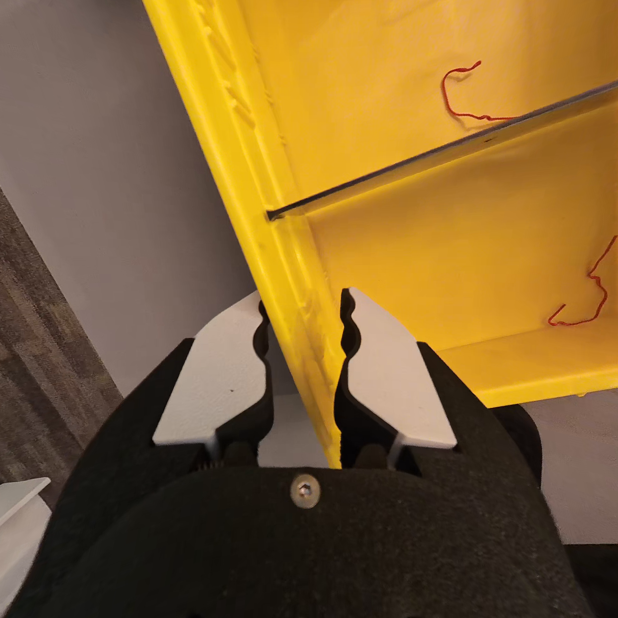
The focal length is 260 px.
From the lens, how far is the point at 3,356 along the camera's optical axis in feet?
4.217

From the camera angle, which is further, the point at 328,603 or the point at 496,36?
the point at 496,36

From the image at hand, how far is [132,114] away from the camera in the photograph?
179 millimetres

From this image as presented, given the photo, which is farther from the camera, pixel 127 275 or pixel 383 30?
pixel 127 275

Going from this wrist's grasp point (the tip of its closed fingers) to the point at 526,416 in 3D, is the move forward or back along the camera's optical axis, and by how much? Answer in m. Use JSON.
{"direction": "forward", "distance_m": 0.061}

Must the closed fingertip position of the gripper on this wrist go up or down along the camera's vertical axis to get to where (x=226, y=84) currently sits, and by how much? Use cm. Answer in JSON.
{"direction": "up", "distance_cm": 8.1}

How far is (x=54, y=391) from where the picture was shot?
4.316 ft

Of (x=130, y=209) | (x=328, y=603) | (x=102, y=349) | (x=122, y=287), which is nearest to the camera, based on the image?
(x=328, y=603)

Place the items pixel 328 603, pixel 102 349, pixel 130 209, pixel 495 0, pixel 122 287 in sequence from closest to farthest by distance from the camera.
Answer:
pixel 328 603
pixel 495 0
pixel 130 209
pixel 122 287
pixel 102 349

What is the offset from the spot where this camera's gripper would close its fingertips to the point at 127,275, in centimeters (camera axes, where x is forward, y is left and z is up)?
(7.7, 15.3, 2.0)

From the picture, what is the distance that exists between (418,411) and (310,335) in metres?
0.074

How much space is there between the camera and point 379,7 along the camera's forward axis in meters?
0.145

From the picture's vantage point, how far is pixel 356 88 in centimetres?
15.6

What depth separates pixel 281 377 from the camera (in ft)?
0.771

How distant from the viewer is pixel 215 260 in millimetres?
206

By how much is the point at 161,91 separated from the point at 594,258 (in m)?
0.305

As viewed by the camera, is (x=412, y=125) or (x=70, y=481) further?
(x=412, y=125)

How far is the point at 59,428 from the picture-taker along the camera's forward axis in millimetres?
1398

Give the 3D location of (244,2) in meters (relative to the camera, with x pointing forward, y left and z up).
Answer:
(0.149, 0.037, 0.176)

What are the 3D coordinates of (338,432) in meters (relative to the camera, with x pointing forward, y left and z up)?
(0.143, -0.016, -0.068)

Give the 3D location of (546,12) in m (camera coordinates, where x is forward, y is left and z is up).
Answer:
(0.137, -0.126, 0.157)

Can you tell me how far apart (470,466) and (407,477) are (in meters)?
0.017

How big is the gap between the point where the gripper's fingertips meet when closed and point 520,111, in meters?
0.165

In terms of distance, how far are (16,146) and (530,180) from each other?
0.364m

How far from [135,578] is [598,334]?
0.249 m

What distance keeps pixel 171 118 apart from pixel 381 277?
18.3cm

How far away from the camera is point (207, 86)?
0.091m
